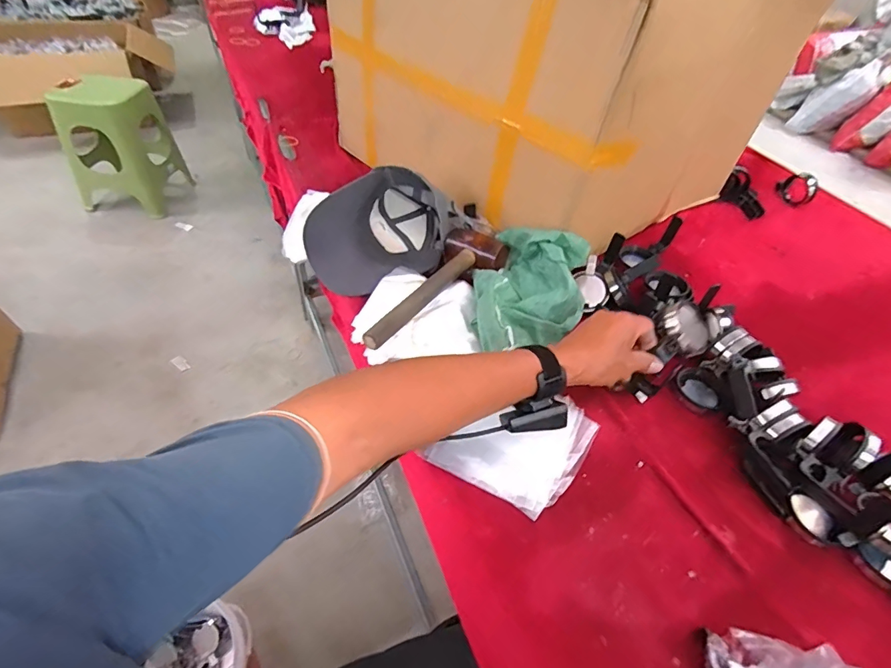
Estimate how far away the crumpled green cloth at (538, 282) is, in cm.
64.0
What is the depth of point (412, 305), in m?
0.630
